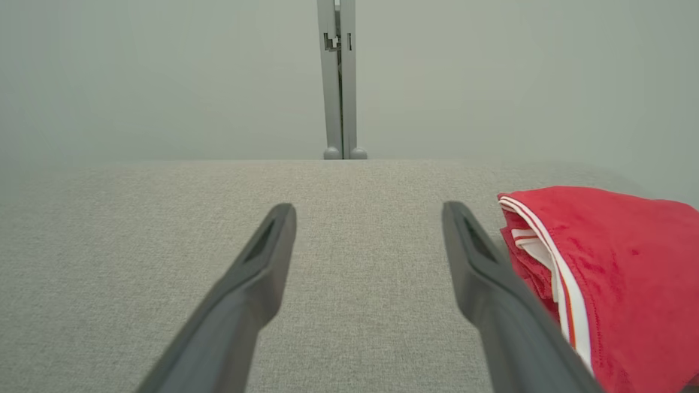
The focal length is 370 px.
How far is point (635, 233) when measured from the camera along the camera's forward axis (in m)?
0.282

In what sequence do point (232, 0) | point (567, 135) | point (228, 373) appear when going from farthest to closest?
point (567, 135), point (232, 0), point (228, 373)

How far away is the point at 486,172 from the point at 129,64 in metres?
0.815

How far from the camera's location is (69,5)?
781 millimetres

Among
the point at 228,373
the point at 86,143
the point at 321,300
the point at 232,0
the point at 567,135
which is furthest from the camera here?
the point at 86,143

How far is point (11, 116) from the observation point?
0.927m

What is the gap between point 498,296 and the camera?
0.077m

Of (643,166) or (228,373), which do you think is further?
(643,166)

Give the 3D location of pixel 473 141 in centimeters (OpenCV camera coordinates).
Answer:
(29.3, -12.9, 87.0)

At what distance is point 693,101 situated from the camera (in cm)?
77.5

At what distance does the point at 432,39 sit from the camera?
30.04 inches

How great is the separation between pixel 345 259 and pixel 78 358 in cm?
21.9

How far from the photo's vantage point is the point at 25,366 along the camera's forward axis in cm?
27.0

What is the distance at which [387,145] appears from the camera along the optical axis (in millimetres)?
896

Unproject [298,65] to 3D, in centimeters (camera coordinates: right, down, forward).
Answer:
(-11.2, -29.0, 82.0)

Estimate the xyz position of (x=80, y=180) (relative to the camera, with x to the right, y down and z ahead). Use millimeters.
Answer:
(-370, -21, 509)

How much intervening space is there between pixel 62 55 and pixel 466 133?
0.956 meters

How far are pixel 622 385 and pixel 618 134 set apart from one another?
808 mm

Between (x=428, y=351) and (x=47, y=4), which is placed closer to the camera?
(x=428, y=351)

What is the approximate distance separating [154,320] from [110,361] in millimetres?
39

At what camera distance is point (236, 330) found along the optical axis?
72 millimetres

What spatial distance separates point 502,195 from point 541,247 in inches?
2.45
